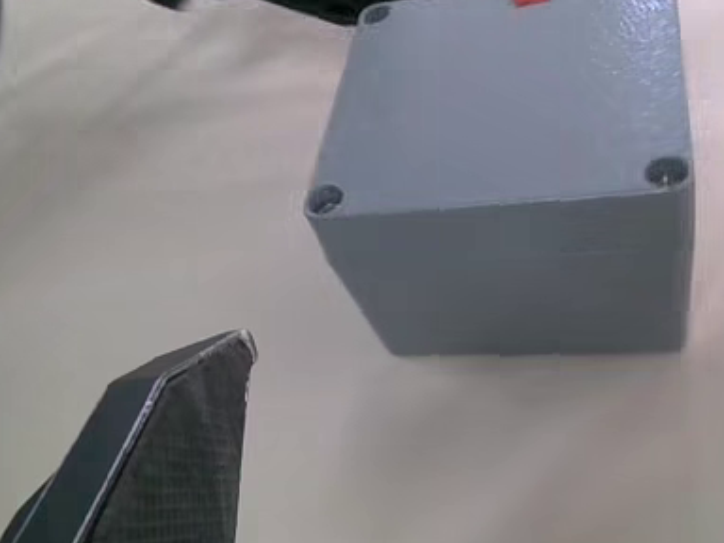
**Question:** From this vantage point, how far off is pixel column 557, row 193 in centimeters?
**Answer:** The camera sees pixel column 557, row 193 at a depth of 13.1 centimetres.

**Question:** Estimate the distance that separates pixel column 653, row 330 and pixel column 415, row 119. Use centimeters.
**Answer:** The actual distance between pixel column 653, row 330 and pixel column 415, row 119 is close to 7.2 centimetres.

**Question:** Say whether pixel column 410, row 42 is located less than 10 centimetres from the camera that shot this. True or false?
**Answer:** false

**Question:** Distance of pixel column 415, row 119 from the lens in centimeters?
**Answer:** The depth at pixel column 415, row 119 is 15.6 centimetres.

